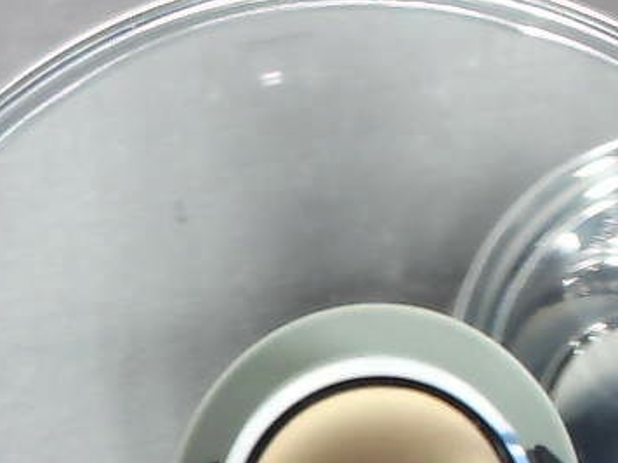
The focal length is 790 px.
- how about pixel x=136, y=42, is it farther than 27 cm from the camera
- no
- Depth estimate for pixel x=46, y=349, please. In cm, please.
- 45.1 cm
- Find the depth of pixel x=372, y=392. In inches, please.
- 4.2 in
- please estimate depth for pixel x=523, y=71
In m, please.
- 0.502 m
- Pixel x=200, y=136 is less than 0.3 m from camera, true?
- no
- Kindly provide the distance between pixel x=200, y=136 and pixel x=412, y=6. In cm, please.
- 33.0 cm
